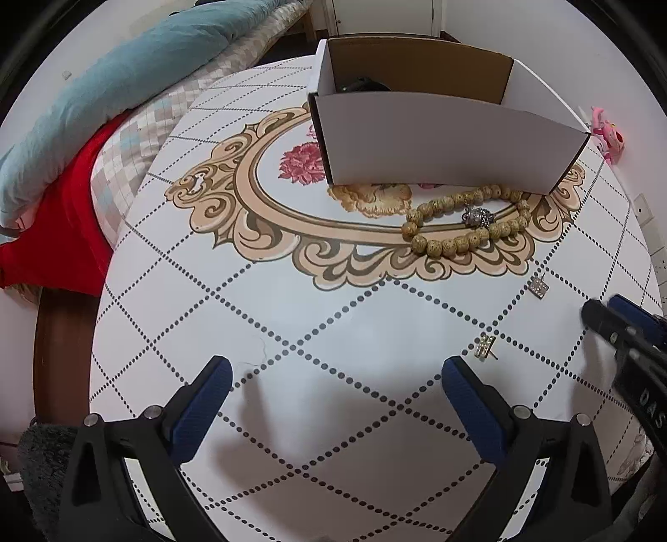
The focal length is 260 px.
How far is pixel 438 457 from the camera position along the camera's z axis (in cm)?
10.0

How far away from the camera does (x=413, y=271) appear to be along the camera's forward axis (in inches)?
5.35

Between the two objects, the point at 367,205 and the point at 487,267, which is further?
the point at 367,205

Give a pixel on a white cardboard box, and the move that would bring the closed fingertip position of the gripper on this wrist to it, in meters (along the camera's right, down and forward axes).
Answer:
(442, 142), offset (0.060, -0.114, -0.011)

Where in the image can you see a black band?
(363, 86)

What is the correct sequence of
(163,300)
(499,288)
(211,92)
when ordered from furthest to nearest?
(211,92)
(163,300)
(499,288)

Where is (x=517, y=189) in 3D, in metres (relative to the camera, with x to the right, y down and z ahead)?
(0.134, -0.069, 0.145)

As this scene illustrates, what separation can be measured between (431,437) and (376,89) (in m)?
0.249

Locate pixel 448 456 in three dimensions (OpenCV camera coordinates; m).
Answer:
(0.058, 0.088, 0.099)

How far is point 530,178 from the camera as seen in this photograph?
0.130m

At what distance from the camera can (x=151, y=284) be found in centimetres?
15.5

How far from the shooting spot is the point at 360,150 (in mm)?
132

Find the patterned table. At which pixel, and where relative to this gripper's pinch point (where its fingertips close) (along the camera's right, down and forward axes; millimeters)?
(334,317), offset (-1, -17, 1)

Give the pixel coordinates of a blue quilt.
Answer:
(104,92)

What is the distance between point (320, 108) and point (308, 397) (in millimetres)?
144

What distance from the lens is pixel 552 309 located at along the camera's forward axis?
11.6cm

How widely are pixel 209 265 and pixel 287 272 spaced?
0.056m

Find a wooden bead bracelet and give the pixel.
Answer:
(467, 219)

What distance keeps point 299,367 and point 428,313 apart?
7.2 cm

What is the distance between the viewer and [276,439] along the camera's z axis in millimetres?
113

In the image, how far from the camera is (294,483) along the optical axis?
103mm

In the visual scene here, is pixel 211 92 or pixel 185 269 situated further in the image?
pixel 211 92
